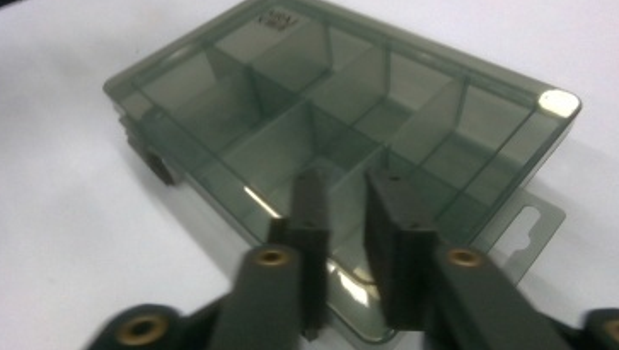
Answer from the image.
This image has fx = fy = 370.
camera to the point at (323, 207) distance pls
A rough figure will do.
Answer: 9 centimeters.
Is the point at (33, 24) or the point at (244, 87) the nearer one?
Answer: The point at (244, 87).
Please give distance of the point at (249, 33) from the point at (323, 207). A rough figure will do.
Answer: 20 centimeters.
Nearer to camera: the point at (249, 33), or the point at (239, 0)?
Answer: The point at (249, 33).
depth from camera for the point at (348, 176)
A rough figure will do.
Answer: 15 centimeters.
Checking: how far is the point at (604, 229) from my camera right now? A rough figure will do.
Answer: 16 centimeters.
